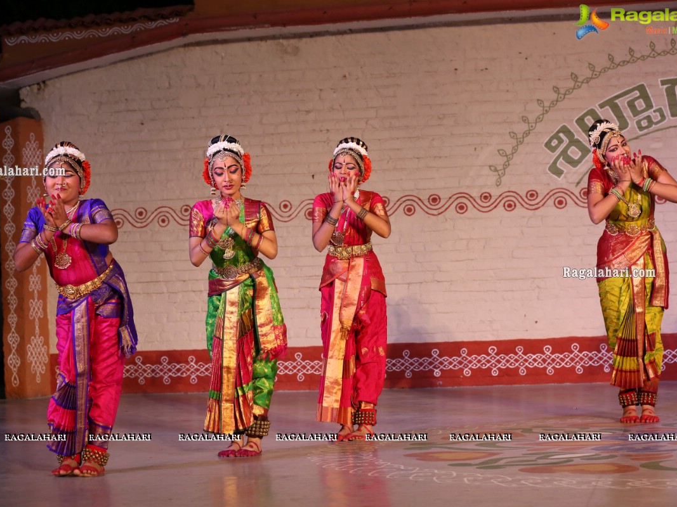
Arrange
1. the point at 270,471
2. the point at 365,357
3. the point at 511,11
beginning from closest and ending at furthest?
the point at 270,471
the point at 365,357
the point at 511,11

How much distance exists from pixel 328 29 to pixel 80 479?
4.67 metres

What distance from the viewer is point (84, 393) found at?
447 cm

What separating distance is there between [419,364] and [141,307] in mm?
2411

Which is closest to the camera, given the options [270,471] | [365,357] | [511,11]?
[270,471]

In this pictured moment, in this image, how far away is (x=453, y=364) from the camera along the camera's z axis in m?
7.76

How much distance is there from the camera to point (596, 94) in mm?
7656

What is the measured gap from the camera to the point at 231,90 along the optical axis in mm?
8070

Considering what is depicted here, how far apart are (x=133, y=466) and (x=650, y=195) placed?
327 centimetres

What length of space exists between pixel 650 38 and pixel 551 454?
14.7 ft

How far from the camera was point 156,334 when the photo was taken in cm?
813

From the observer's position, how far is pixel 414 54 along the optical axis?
25.7 ft

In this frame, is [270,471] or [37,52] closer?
[270,471]

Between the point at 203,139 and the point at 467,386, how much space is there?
9.95 feet

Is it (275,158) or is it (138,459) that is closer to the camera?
(138,459)

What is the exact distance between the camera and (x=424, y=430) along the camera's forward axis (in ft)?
17.8

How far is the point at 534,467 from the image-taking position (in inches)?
159

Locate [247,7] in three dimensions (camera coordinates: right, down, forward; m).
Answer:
(-0.75, -2.02, 7.82)

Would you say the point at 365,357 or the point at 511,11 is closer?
the point at 365,357

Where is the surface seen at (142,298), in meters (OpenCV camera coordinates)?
(-1.67, 0.38, 8.14)

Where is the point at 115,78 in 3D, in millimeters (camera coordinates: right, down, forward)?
(-1922, -1508, 8226)

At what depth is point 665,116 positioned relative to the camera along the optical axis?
7.57 metres

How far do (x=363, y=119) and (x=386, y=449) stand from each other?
12.2 ft
